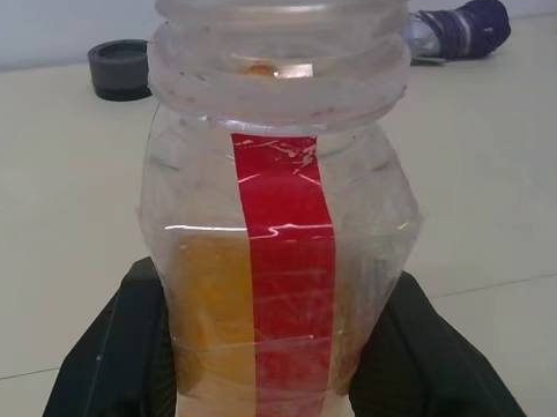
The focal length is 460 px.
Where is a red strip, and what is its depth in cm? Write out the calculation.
Position in the image: (283, 205)
Opposite edges: (253, 317), (332, 314)
Span in the image = sqrt((332 - 253)^2 + (317 - 314)^2) = 79 px
True span ≈ 1.1 cm
Depth = focal length * true span / span in the image = 460 * 1.1 / 79 = 6.4 cm
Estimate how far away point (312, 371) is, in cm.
6.8
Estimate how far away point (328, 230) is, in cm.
6.3
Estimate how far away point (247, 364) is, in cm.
6.8
